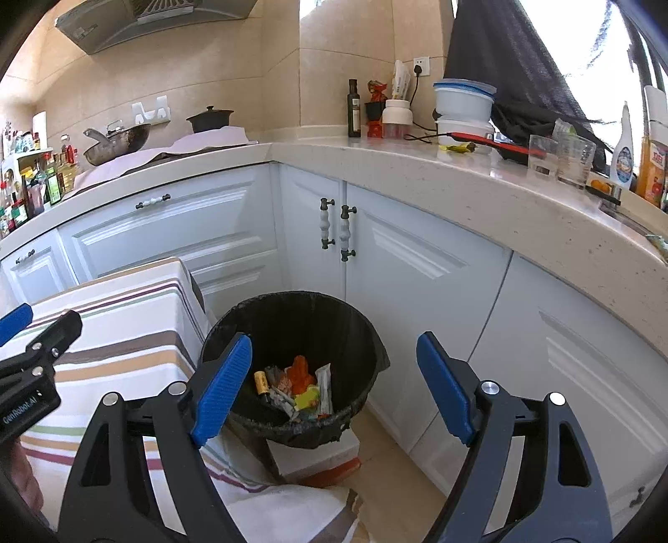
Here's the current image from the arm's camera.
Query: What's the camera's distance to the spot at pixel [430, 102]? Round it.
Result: 77 centimeters.
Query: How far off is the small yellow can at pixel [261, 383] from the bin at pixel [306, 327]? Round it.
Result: 14 centimeters.
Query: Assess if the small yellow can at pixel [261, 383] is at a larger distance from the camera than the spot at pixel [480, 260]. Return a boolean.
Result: True
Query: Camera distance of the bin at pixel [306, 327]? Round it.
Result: 47 centimeters.
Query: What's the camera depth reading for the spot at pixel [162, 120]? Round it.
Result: 84 centimeters.
